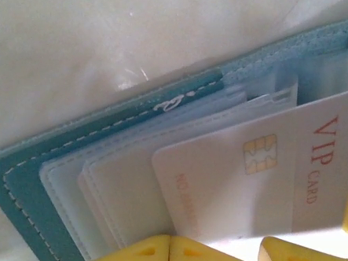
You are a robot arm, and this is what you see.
### What's the length of the vector from the spot at <152, 50> to the open card holder near <15, 183>? Report lengths in metres.
Between the spot at <152, 50> and the open card holder near <15, 183>, the distance is 0.042 m.

### Depth estimate for the open card holder near <15, 183>, please. Report lengths in metres.
The open card holder near <15, 183> lies at roughly 0.067 m from the camera.

### Could you work out the distance between the spot at <265, 179> and the spot at <68, 214>? Report lengths in metres.
In the real scene, the spot at <265, 179> and the spot at <68, 214> are separated by 0.053 m, point to point.

